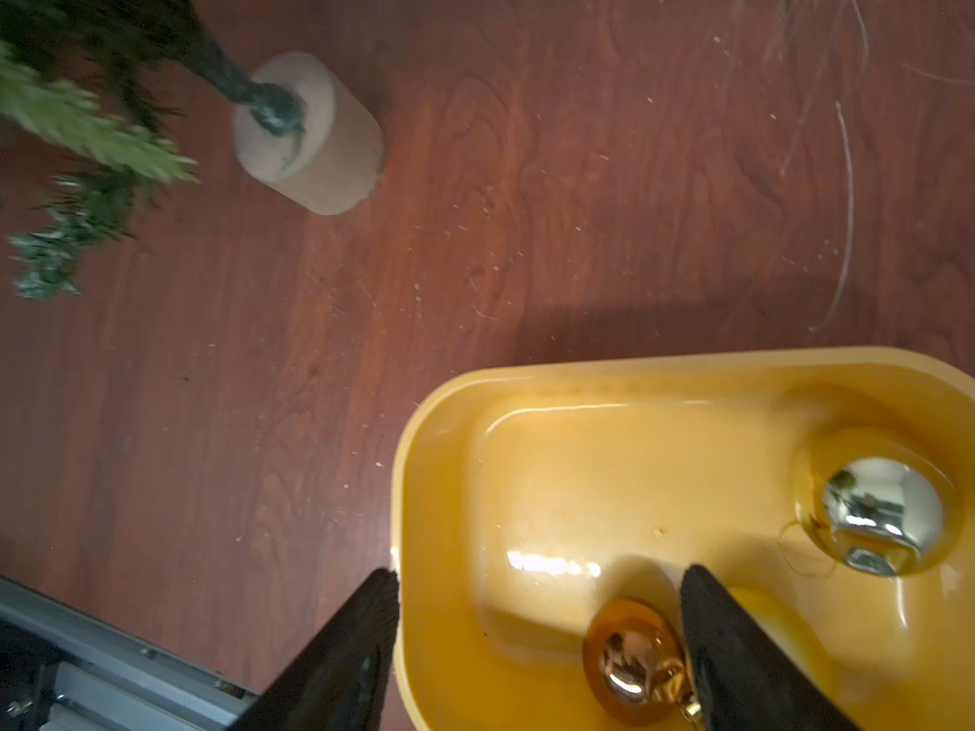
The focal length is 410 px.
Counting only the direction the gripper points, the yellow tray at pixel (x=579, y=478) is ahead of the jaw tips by 11.6 cm.
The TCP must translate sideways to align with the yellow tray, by 1.9 cm right.
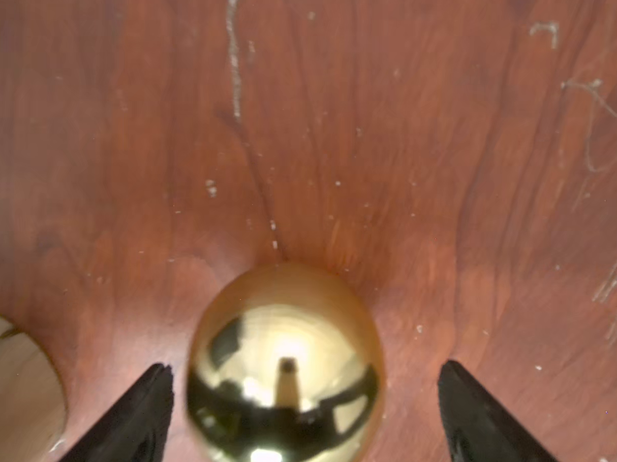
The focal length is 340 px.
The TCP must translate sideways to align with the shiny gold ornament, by 0.6 cm left.
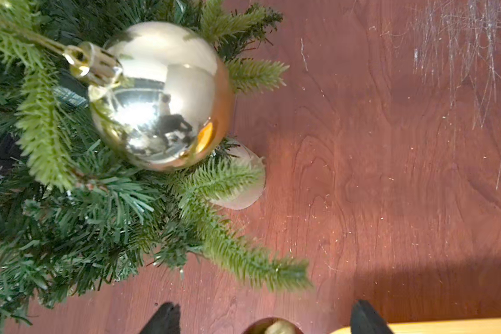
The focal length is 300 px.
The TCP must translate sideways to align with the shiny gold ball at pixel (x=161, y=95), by 3.8 cm left.
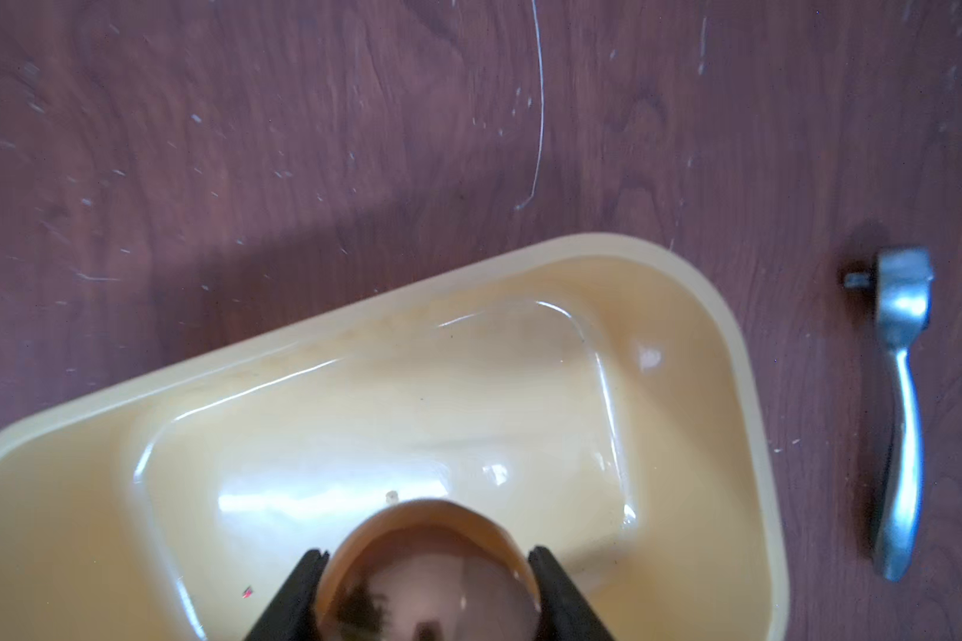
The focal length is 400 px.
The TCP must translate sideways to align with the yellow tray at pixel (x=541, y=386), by 4.8 cm right.
